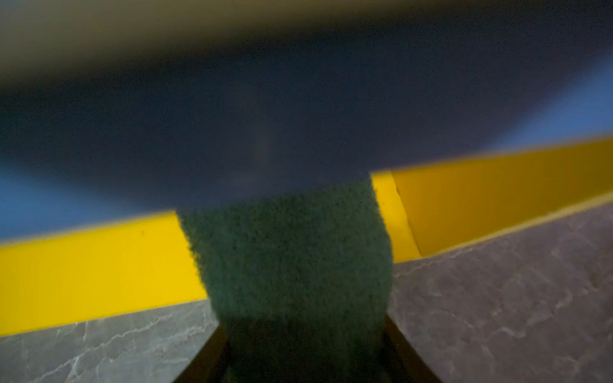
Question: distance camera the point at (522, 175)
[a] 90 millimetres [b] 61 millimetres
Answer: b

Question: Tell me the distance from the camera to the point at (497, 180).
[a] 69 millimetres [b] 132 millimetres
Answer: a

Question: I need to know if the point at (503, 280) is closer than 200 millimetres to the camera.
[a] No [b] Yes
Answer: b

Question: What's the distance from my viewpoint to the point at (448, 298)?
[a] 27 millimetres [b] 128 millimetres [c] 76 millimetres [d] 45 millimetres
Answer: b

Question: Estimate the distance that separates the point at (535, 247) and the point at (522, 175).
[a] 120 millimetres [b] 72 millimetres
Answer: a

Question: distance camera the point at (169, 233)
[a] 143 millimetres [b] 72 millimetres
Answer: a

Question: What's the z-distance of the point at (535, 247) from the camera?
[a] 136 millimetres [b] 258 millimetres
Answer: a

